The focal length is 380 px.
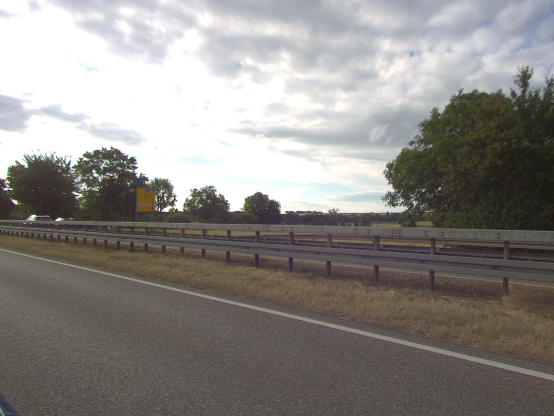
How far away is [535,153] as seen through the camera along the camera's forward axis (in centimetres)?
1650

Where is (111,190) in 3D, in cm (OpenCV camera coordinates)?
(-1923, -201, 4545)

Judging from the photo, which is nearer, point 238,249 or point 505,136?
point 238,249

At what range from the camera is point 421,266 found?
7382 mm

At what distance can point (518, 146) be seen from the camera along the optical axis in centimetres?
1572

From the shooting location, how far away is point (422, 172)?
22983 mm

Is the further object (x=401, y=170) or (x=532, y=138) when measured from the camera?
(x=401, y=170)

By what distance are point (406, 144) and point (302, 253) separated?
20142mm

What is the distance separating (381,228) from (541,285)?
10.7 feet

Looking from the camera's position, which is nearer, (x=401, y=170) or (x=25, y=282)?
(x=25, y=282)

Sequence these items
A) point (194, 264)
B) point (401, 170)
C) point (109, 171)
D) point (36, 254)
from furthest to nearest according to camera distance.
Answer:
1. point (109, 171)
2. point (401, 170)
3. point (36, 254)
4. point (194, 264)

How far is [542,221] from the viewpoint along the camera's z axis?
1639 cm

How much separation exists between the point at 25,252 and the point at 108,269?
8.26m

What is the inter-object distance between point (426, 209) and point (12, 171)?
6749cm

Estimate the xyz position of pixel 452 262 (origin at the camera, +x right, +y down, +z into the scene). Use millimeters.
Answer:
(3311, 992, 7024)

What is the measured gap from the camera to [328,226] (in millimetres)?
9238

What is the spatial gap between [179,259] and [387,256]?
24.7ft

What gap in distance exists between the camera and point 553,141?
1750 cm

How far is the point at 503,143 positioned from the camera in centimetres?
1643

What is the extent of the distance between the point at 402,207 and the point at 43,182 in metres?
57.6

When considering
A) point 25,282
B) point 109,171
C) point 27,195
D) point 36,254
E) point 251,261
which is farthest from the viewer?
point 27,195

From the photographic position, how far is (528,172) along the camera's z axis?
16525 mm

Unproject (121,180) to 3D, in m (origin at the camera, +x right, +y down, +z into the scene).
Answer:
(-18.31, -3.09, 46.01)
